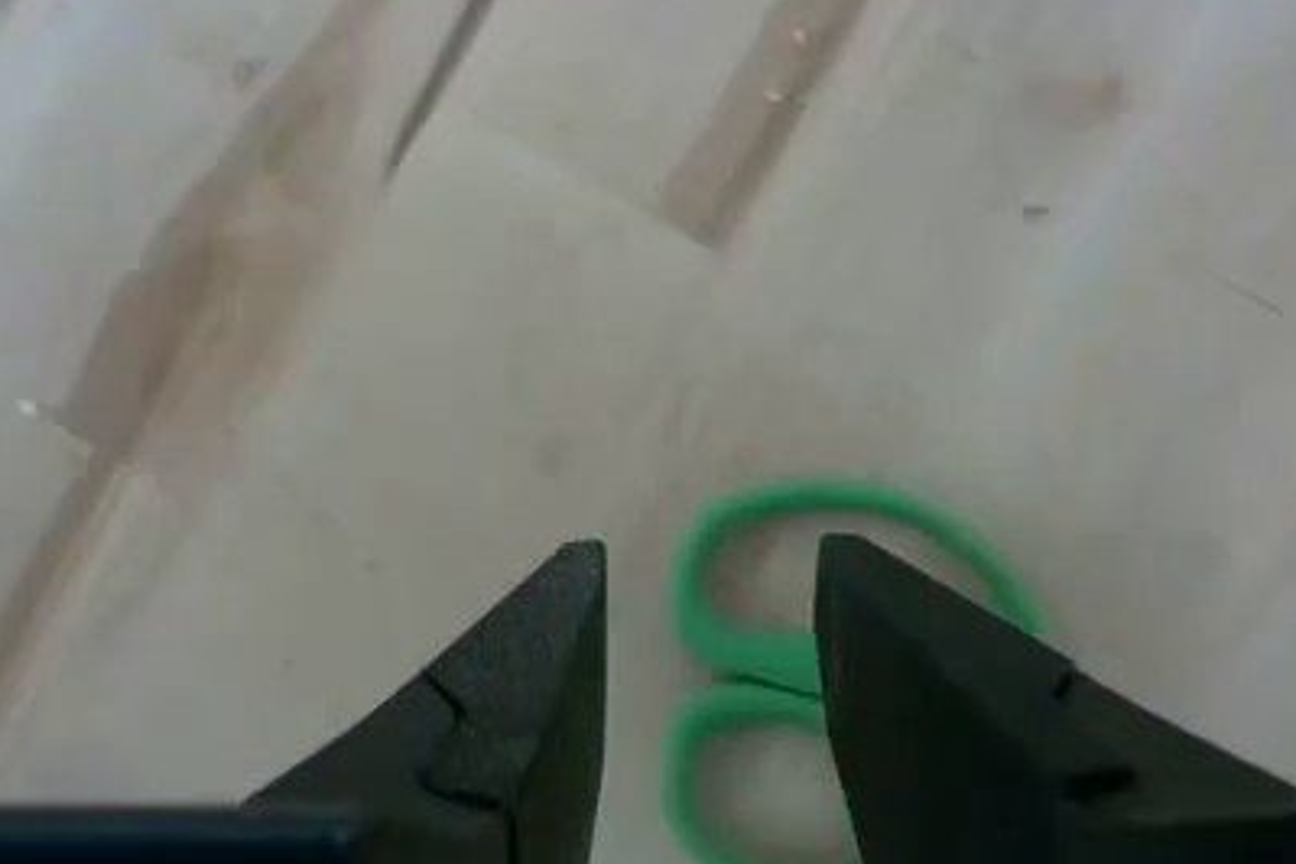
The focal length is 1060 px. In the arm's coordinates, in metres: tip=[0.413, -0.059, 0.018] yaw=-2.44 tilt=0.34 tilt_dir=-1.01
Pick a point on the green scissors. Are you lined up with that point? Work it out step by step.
Green scissors: pixel (761, 693)
Spot straight below the gripper: (683, 539)
Error right in the image ≈ 0.010 m
Error up in the image ≈ -0.020 m
Image right, in the arm's axes = (cos(yaw), sin(yaw)) = (cos(-2.44), sin(-2.44)) = (-0.764, -0.645)
Image up, in the arm's axes = (-sin(yaw), cos(yaw)) = (0.645, -0.764)
Move = error right × image right + error up × image up = 0.010 × (-0.764, -0.645) + (-0.020) × (0.645, -0.764) = (-0.021, 0.009) m
New position = tip + move = (0.413, -0.059) + (-0.021, 0.009) = (0.392, -0.050) m
Distance to move = √((-0.021)² + 0.009²) = 0.023 m
Lined up (within 0.02 m)? 0.023 ≥ 0.02, so no
